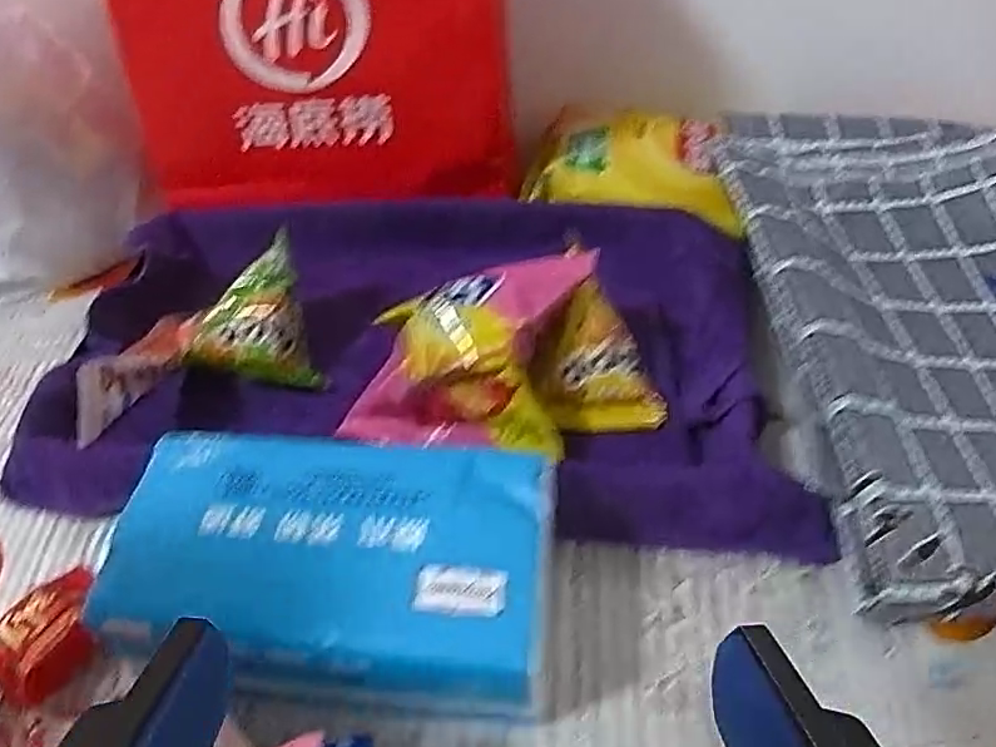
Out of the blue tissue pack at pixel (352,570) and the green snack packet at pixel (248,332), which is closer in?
the blue tissue pack
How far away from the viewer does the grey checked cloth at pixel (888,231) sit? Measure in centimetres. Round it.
40 cm
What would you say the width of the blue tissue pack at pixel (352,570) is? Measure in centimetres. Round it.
9 cm
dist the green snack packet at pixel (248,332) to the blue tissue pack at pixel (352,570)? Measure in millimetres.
168 mm
